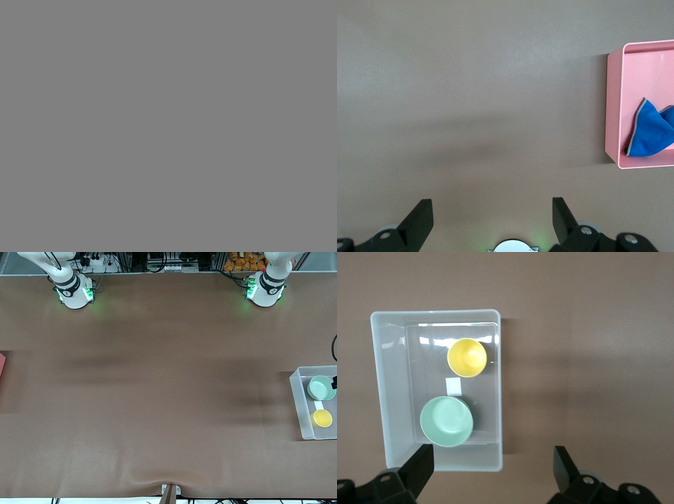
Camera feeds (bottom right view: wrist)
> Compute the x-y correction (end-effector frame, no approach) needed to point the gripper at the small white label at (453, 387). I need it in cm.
12.1 cm left / 1.6 cm up
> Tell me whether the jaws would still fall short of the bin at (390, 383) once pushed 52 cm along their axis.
no
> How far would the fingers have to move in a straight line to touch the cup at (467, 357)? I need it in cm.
roughly 33.9 cm
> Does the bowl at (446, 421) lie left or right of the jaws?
left
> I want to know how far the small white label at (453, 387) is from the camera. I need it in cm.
roughly 49.7 cm
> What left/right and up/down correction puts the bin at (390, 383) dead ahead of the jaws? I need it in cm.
24.1 cm left / 3.1 cm up
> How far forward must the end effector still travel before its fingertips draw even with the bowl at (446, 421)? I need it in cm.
roughly 33.9 cm
